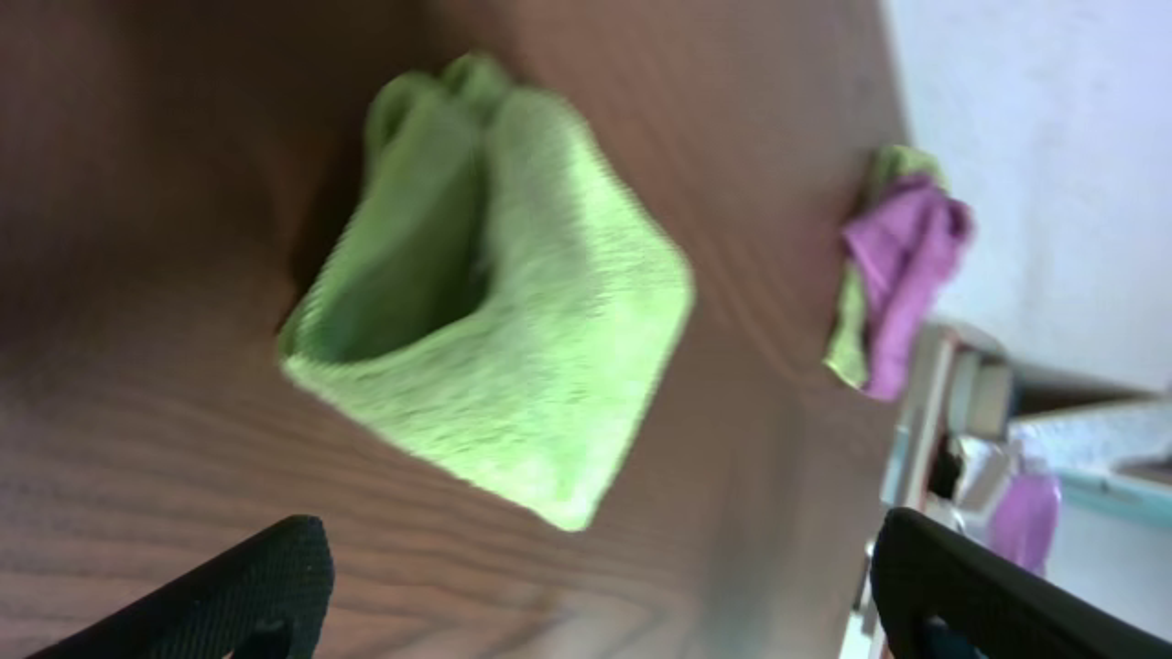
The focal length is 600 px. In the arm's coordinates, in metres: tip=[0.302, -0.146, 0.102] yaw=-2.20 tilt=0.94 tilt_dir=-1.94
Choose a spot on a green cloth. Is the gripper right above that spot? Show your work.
Green cloth: at (486, 323)
Going straight down, the gripper lands at: (259, 392)
Offset right in the picture ~ 0.027 m
Offset up in the picture ~ 0.023 m
Picture right, in the arm's axes = (cos(yaw), sin(yaw)) = (cos(-2.20), sin(-2.20)) = (-0.589, -0.808)
Picture up, in the arm's axes = (-sin(yaw), cos(yaw)) = (0.808, -0.589)
Move = offset right * picture right + offset up * picture up = 0.027 * (-0.589, -0.808) + 0.023 * (0.808, -0.589) = (0.003, -0.035) m
Goal = tip + move = (0.302, -0.146) + (0.003, -0.035) = (0.305, -0.181) m
Distance to move = sqrt(0.003**2 + (-0.035)**2) = 0.035 m
Lined up (within 0.02 m)? 0.035 >= 0.02, so no
